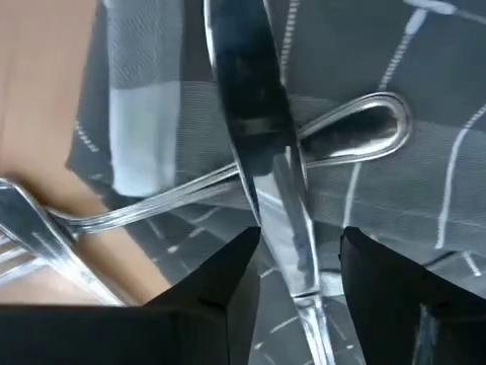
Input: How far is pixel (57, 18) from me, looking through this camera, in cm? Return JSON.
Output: {"estimate_cm": 10}
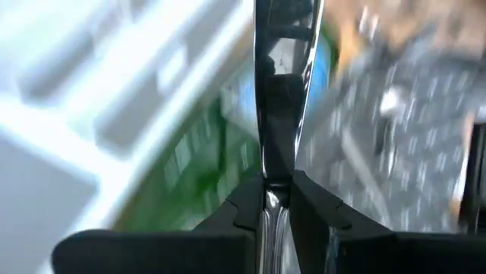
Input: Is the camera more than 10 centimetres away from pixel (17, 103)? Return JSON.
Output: {"estimate": true}
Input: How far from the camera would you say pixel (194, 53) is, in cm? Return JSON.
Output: {"estimate_cm": 24}
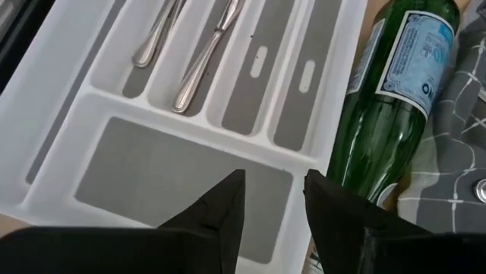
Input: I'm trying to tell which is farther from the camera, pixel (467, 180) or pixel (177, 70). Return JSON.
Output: {"estimate": "pixel (177, 70)"}
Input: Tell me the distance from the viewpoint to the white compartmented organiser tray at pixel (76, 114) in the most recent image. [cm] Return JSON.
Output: {"estimate_cm": 23}
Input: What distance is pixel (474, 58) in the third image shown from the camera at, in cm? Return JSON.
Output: {"estimate_cm": 23}
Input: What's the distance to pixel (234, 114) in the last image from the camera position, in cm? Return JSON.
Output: {"estimate_cm": 27}
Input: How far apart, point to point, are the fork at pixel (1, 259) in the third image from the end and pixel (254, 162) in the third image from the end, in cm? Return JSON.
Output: {"estimate_cm": 12}
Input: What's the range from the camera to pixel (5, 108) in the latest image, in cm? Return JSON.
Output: {"estimate_cm": 23}
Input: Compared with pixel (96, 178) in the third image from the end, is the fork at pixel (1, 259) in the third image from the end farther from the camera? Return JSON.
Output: {"estimate": true}
